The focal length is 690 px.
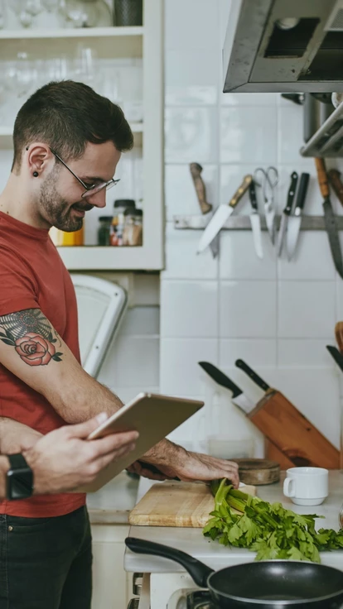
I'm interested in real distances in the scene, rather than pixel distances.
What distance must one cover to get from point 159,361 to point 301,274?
0.52m

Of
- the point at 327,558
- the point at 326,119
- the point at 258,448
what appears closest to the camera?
the point at 327,558

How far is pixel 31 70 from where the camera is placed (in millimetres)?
2066

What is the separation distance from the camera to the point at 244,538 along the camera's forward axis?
3.67 ft

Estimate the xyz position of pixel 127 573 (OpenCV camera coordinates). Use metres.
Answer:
(-0.11, 0.65, 1.67)

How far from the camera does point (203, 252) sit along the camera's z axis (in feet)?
6.70

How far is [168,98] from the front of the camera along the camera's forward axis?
6.72 feet

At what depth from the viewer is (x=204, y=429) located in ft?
6.64

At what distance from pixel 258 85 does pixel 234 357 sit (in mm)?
1035

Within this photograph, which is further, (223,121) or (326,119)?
(223,121)

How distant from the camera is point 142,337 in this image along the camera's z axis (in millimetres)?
2188

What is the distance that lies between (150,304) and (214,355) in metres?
0.28

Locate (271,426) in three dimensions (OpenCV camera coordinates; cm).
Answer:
(27, 33, 187)

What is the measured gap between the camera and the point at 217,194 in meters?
2.05

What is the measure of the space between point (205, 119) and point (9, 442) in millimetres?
1254

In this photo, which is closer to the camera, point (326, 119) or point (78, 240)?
point (326, 119)

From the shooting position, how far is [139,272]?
7.07 ft

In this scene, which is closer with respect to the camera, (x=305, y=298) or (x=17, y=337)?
(x=17, y=337)

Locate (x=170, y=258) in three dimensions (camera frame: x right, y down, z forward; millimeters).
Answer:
(-4, -136, 2047)

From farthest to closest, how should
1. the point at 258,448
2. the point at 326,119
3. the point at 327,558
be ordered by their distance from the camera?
the point at 258,448 > the point at 326,119 > the point at 327,558

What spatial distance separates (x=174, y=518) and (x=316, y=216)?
108cm

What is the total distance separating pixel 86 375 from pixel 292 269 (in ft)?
3.19

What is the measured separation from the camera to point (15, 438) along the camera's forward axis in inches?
44.4
